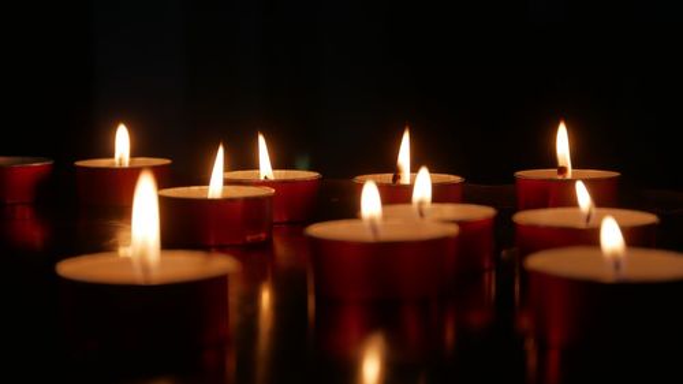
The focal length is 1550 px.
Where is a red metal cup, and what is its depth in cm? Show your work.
Pixel: (216, 216)
Edge pixels: (161, 219), (272, 213)
Apparent size = √((272 − 161)² + (219 − 213)²) = 111 px
Physical size ≈ 3.3 cm
Depth = focal length × physical size ÷ apparent size = 1550 × 3.3 ÷ 111 = 46.1 cm
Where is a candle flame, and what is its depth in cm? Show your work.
Pixel: (145, 226)
Edge pixels: (145, 170), (145, 278)
Apparent size = 278 − 170 = 108 px
Physical size ≈ 2.5 cm
Depth = focal length × physical size ÷ apparent size = 1550 × 2.5 ÷ 108 = 35.9 cm
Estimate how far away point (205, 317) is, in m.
0.343
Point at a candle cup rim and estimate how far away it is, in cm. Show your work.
Pixel: (219, 272)
Edge pixels: (55, 271), (241, 265)
Apparent size = √((241 − 55)² + (271 − 265)²) = 186 px
Physical size ≈ 4.3 cm
Depth = focal length × physical size ÷ apparent size = 1550 × 4.3 ÷ 186 = 35.8 cm
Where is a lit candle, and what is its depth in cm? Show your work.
Pixel: (146, 290)
Edge pixels: (63, 293), (227, 286)
Apparent size = √((227 − 63)² + (293 − 286)²) = 164 px
Physical size ≈ 3.6 cm
Depth = focal length × physical size ÷ apparent size = 1550 × 3.6 ÷ 164 = 34.0 cm
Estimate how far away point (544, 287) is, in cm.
34.1
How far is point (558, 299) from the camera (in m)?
0.336
